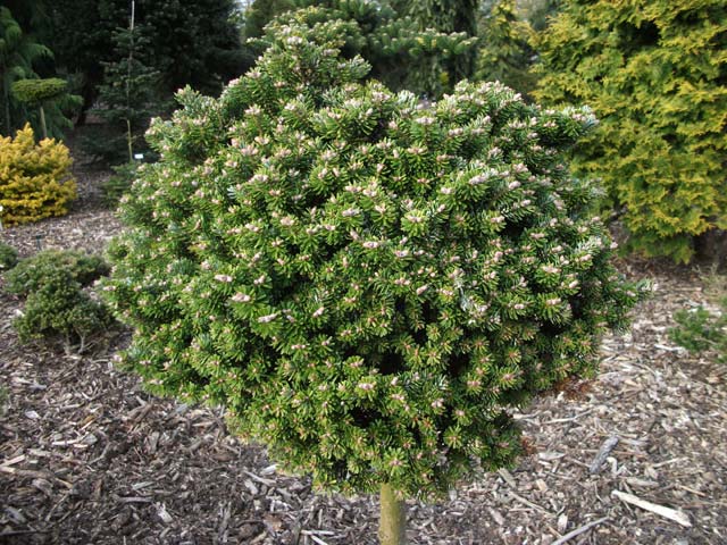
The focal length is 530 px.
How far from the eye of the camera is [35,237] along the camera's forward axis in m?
6.58

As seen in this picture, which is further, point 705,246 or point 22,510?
point 705,246

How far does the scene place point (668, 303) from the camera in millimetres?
5172

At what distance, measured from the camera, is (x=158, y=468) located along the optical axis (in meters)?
3.33

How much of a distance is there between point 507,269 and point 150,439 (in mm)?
2884

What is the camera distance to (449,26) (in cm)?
962

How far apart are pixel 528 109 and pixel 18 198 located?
25.5 feet

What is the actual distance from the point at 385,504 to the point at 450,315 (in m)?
1.28

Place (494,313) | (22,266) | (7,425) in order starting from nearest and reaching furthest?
(494,313) → (7,425) → (22,266)

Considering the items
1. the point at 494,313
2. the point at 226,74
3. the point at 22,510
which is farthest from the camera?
the point at 226,74

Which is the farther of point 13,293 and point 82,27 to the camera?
point 82,27

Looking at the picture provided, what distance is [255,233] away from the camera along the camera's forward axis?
1687 mm

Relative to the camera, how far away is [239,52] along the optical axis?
13.1 m

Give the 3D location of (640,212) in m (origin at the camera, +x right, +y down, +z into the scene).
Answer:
(2.87, -0.62, 5.50)

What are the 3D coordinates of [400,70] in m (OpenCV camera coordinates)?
(0.73, -3.99, 10.48)

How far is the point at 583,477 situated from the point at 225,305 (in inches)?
106

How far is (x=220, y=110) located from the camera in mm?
2193

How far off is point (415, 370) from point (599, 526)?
2048mm

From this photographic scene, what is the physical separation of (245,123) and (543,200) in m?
1.15

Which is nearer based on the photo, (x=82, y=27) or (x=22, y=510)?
(x=22, y=510)

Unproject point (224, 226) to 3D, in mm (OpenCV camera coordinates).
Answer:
(-488, -161, 1856)

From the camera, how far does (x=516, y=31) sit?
9469 millimetres

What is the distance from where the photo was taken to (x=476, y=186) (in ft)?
5.42
